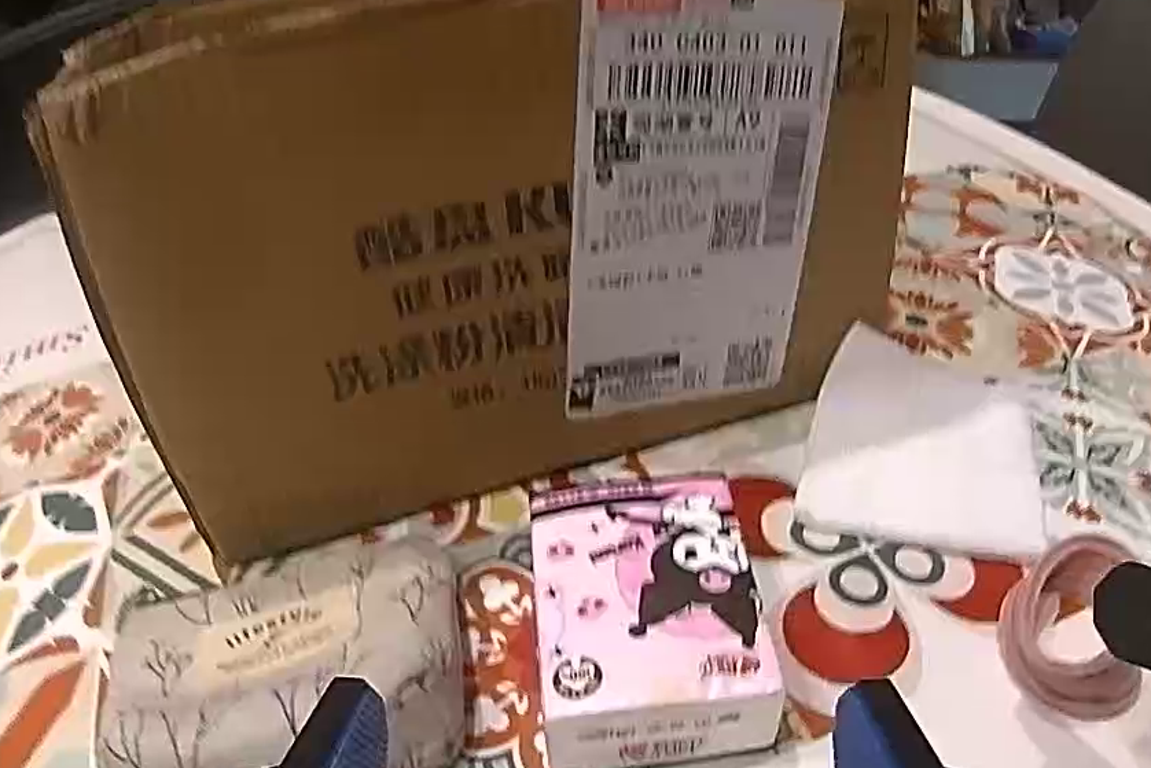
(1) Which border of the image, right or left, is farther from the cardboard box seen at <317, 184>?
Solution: right
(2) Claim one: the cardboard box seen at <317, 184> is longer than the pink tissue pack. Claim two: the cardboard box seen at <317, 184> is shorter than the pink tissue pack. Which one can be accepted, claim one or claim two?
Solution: claim one
